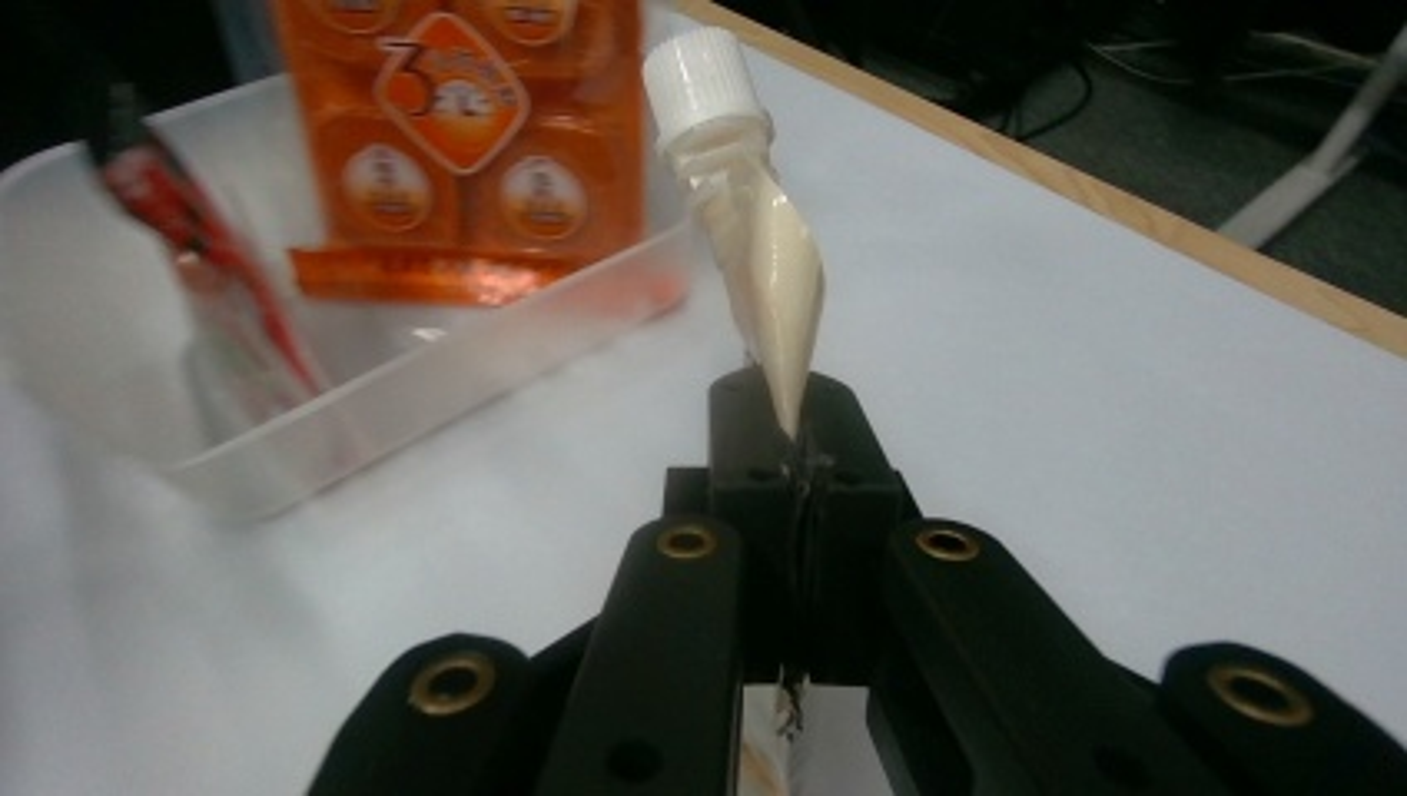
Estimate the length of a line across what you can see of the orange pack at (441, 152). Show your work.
Real size ≈ 14.1 cm
Opposite edges: (310, 152), (642, 152)
Size in the image = 642 - 310 = 332 px
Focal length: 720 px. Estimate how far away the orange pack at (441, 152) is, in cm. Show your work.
Depth = focal length × real size / size in the image = 720 × 14.1 / 332 = 30.6 cm
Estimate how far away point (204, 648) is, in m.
0.241
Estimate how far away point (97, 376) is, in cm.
31.6
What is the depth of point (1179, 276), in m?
0.329
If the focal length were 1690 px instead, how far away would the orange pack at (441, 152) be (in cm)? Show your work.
Depth = focal length × real size / size in the image = 1690 × 14.1 / 332 = 71.8 cm
